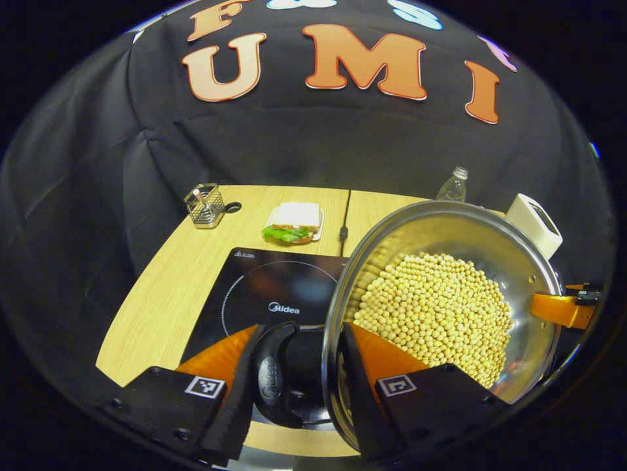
> How much farther than the spot at pixel <439, 316> is the spot at pixel <309, 133> from the camera in cm?
37.2
> How much distance separates the camera from the spot at pixel <337, 355> in cm?
10.4
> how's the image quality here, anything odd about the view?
it's clear enough to make things out, but the wide fisheye lens bends the scene and leaves the corners dark.
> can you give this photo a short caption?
gripper at a pot of pale round beans
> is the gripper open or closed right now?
it's partly open, with its two fingers on either side of a black handle.
> Which of the two, the black induction cooktop at <266, 287> or the sandwich at <293, 222>, is further from the camera?
sandwich
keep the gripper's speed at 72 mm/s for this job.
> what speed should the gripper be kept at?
72 mm/s
